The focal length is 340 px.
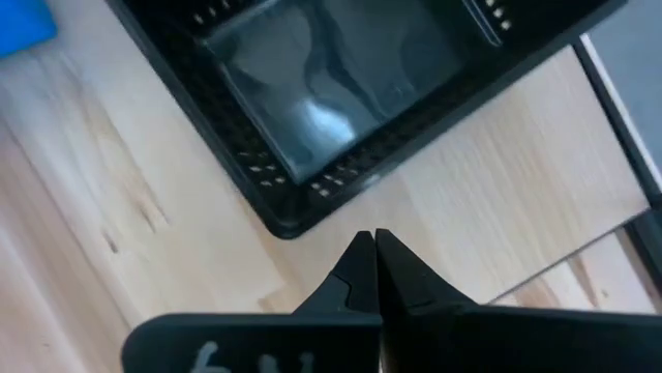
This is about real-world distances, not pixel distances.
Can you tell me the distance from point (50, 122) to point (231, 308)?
162 millimetres

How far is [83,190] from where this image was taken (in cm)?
20.7

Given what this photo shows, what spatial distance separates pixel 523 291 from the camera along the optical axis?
0.736 feet

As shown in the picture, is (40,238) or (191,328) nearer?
(191,328)

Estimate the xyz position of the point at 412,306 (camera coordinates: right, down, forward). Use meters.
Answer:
(0.015, 0.022, 0.063)

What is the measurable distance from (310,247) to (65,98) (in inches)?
7.07

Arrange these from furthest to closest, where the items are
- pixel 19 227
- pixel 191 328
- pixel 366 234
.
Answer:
pixel 19 227 → pixel 366 234 → pixel 191 328

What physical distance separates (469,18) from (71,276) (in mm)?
302

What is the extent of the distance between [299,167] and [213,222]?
0.214 ft

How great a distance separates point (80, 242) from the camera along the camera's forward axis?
0.206 metres

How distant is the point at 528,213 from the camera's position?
22.0cm

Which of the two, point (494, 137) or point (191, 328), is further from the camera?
point (494, 137)

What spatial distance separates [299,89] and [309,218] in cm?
12.5

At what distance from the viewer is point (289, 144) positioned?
21.2cm

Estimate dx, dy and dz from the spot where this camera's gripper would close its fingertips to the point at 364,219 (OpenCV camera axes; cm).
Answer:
(0.8, 0.1, 10.7)

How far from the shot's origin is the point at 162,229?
0.210m

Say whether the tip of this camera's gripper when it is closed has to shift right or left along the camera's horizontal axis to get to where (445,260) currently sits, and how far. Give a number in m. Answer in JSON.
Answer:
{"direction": "right", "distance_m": 0.061}

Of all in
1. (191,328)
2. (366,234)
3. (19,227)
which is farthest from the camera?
(19,227)

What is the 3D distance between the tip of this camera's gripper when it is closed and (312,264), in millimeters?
115

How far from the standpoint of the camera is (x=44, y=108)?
0.205 metres

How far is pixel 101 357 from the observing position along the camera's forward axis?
0.679 feet

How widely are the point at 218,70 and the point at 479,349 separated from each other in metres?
0.211

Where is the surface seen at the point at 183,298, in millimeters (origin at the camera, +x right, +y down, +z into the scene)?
(-96, 70, 211)

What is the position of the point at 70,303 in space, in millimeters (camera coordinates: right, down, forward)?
(-165, 71, 206)

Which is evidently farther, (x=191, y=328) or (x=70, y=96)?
(x=70, y=96)

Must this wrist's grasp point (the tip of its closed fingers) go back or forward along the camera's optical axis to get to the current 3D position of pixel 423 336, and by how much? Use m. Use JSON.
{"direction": "back", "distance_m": 0.051}

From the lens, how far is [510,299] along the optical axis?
0.223 metres
